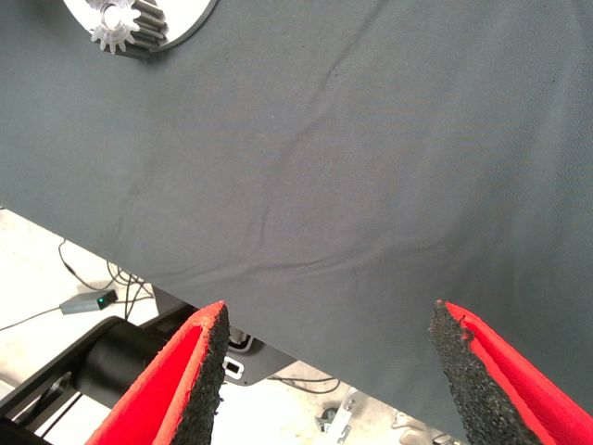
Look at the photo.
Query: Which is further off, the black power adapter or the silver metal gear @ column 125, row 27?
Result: black power adapter
